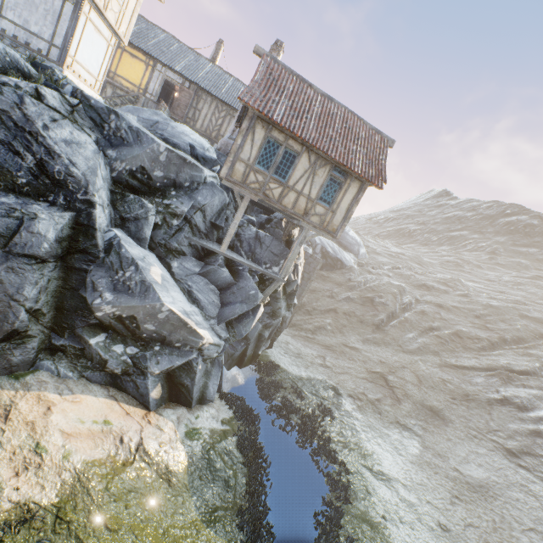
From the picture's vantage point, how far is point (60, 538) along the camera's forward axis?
5.57m

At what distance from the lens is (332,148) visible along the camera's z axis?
12.3m

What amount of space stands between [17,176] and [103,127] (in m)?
3.06

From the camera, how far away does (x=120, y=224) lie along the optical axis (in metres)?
9.71

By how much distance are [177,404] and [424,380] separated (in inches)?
796

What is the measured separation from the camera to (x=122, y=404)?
9.20m

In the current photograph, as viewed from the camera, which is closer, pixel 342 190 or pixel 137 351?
pixel 137 351

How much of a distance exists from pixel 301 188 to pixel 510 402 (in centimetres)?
2272

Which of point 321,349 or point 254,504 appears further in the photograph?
point 321,349

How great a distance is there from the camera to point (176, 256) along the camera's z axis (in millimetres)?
12344

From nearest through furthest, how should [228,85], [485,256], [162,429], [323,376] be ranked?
[162,429] < [323,376] < [228,85] < [485,256]

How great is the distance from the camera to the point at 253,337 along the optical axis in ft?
54.8

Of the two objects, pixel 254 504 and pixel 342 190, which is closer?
pixel 254 504

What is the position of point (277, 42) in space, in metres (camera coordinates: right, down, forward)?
(0.30, -12.44, 14.77)

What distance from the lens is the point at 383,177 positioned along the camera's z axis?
13211 millimetres

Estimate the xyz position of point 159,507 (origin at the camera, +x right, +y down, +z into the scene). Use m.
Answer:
(-3.00, 6.36, 7.31)

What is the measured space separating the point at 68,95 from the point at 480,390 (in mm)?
30426

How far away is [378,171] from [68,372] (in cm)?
1484

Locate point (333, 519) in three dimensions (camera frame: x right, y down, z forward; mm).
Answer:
(2326, 9255, 10125)

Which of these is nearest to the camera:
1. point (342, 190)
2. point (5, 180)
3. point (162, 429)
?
point (5, 180)

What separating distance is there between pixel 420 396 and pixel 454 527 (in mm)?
9607

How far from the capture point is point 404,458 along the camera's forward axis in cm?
1505

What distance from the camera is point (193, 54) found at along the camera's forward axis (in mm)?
22406
